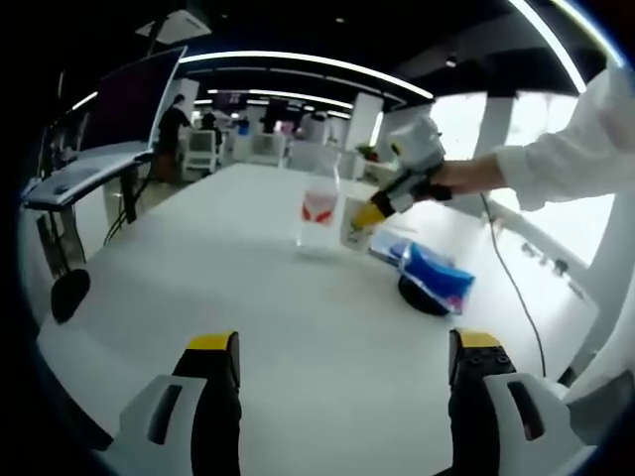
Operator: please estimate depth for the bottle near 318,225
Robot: 33.3cm or so.
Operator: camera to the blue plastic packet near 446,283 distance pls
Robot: Estimated at 30.5cm.
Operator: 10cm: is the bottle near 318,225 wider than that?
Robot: no
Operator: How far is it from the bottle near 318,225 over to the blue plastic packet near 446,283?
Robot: I get 22.8cm.
